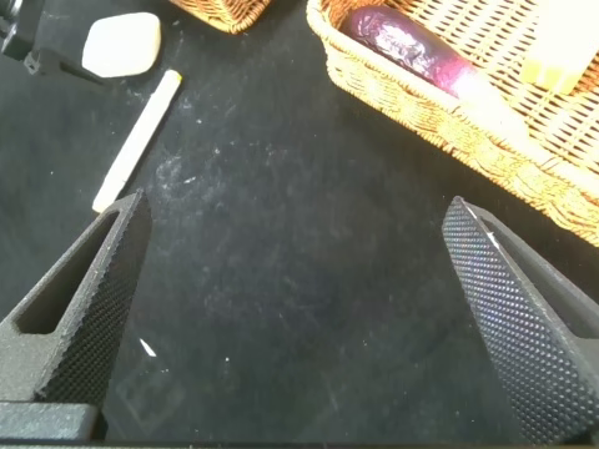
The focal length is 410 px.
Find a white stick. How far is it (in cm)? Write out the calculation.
Position in the image: (154, 111)
Endpoints: (98, 211), (176, 73)
Apparent size = √((176 − 98)² + (211 − 73)²) = 159 px
Physical size ≈ 15.4 cm
Distance from the camera = focal length × physical size / apparent size = 410 × 15.4 / 159 = 39.7 cm
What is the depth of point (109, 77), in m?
0.437
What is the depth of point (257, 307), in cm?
31.7
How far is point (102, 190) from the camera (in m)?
0.392
